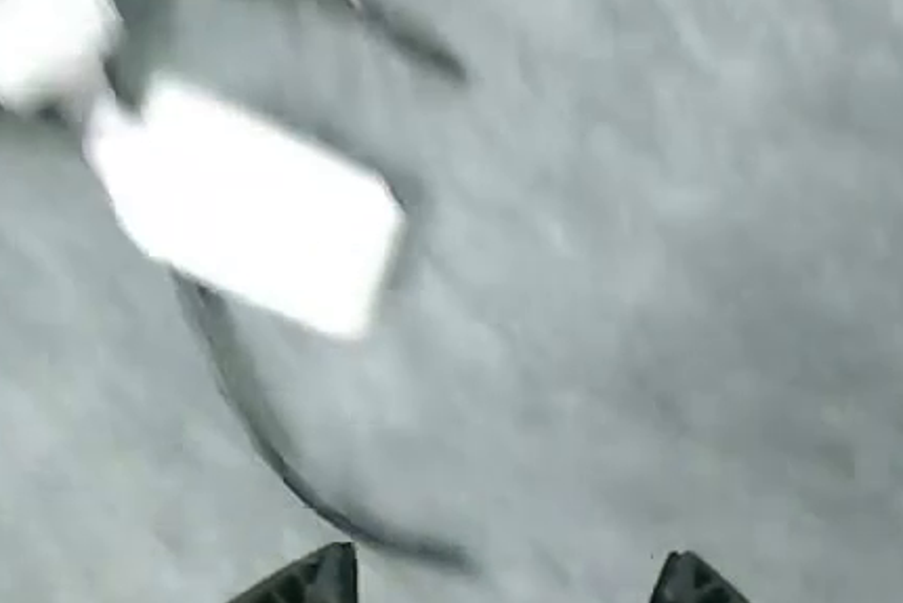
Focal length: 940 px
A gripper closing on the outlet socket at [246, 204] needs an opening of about four centimetres.
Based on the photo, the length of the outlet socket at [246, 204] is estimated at seven centimetres.
